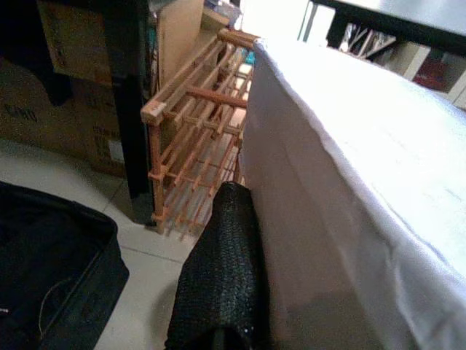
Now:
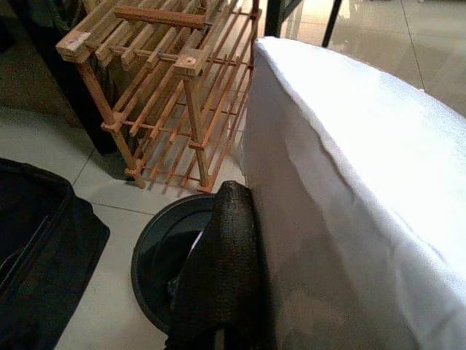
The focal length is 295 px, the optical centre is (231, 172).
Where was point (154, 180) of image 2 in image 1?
[174, 227]
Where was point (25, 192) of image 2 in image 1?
[69, 227]
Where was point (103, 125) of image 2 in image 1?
[149, 175]
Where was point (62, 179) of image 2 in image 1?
[107, 218]
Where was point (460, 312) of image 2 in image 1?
on the gripper
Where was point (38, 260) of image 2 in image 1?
[86, 292]
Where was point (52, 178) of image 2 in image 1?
[100, 217]
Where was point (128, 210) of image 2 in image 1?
[146, 253]
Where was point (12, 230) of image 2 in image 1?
[56, 262]
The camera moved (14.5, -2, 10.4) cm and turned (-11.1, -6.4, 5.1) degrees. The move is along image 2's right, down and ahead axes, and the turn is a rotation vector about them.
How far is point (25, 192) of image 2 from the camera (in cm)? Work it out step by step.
Match in image 1: (69, 227)
Lens distortion: small
With the camera's turn undone = (69, 227) rotated by (11.1, 6.4, -5.1) degrees = (115, 180)
Parallax in x = 115 - 25 = 90 px
Pixels from centre = 115 - 231 = -116 px
Depth = (focal length · move right - pixels from centre · move ahead) / parallax = (295 · 14.5 - (-116) · 10.4) / 90 = (4277.5 - (-1206.4)) / 90 = 5483.9 / 90 = 60.9 cm
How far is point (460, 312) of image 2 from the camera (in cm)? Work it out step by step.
Match in image 1: it moves with the camera, so can't triangulate
Depth by eye ≈ 4.0 cm
